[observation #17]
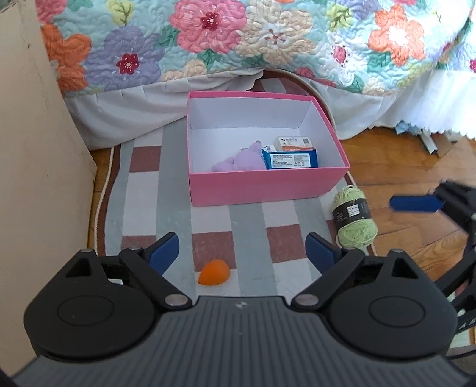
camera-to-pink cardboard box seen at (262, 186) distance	37 centimetres.
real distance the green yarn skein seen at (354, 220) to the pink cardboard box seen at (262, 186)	18 centimetres.
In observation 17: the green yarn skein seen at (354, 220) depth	36 centimetres.
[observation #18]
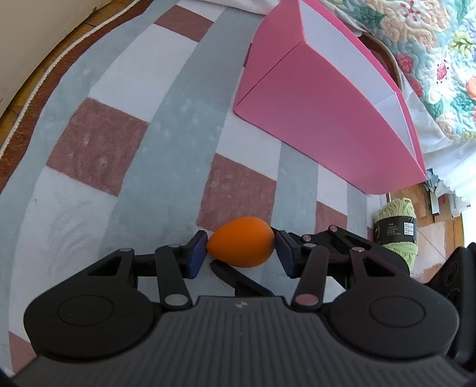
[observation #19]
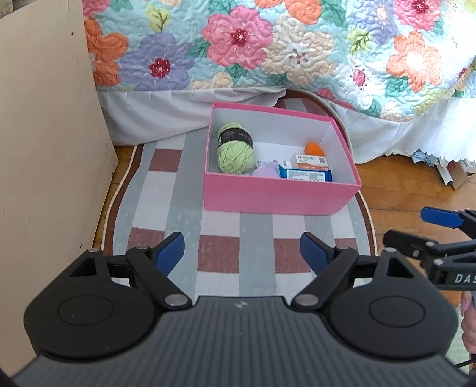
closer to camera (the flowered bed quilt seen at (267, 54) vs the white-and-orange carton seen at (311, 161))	The flowered bed quilt.
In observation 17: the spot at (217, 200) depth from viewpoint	40 centimetres.
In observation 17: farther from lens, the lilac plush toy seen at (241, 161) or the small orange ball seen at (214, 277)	The lilac plush toy.
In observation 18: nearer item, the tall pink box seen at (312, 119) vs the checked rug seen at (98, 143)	The checked rug.
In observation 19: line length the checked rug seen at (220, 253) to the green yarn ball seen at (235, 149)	20 centimetres.
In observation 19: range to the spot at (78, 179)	29 centimetres.
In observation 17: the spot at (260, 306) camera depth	6 centimetres.
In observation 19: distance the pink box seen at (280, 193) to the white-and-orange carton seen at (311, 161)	16 centimetres.
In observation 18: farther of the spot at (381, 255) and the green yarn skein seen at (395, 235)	The green yarn skein seen at (395, 235).
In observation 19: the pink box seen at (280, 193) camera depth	38 centimetres.
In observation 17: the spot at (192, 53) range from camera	42 centimetres.
